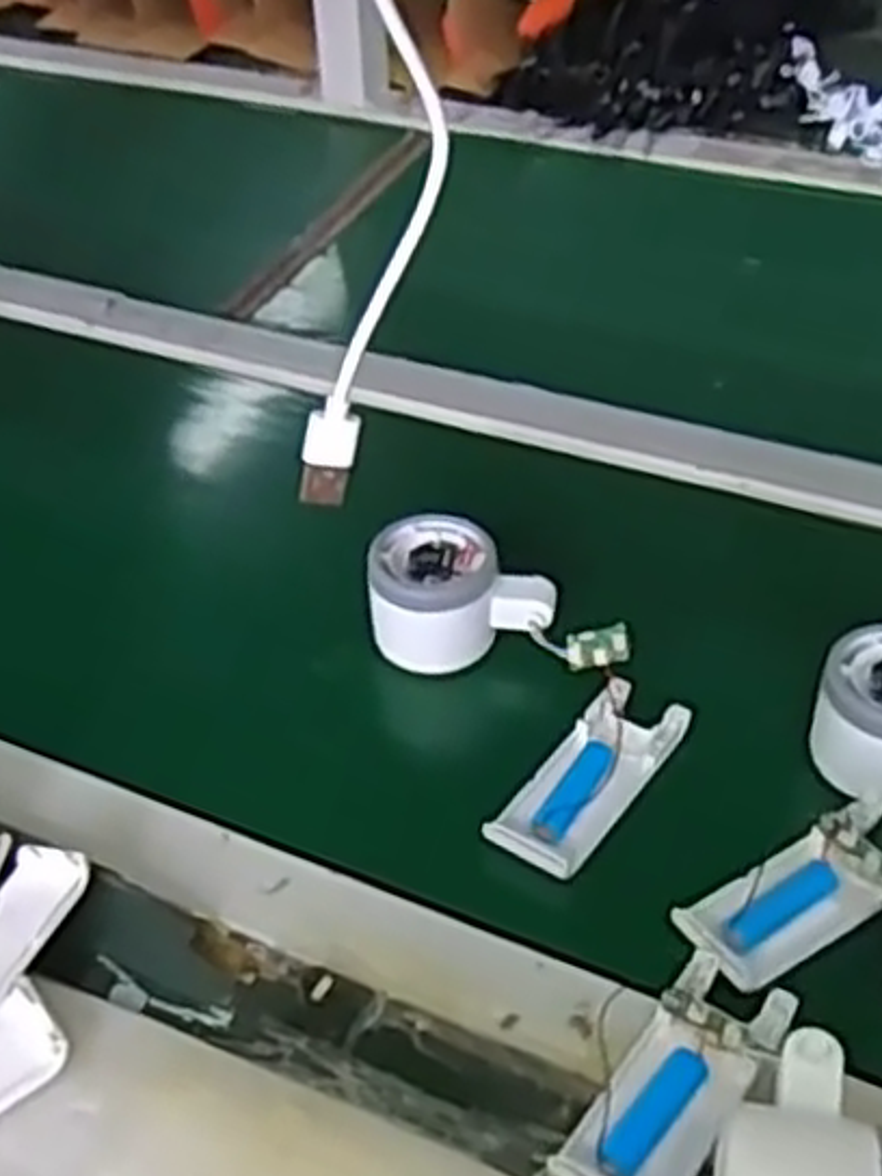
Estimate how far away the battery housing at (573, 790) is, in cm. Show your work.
Opposite edges: (674, 703), (532, 866)
Real size ≈ 9.1 cm
Apparent size = √((674 - 532)² + (866 - 703)²) = 216 px
Focal length ≈ 1370 px
Depth = focal length × real size / apparent size = 1370 × 9.1 / 216 = 57.7 cm
